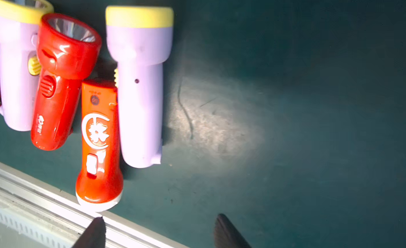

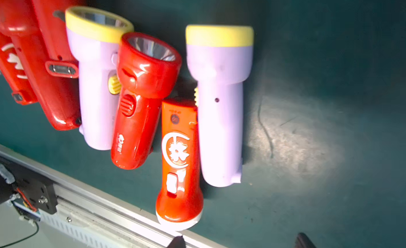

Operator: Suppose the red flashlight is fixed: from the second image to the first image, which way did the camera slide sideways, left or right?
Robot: right
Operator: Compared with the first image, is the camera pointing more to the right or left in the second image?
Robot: left
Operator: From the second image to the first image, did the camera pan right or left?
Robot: right
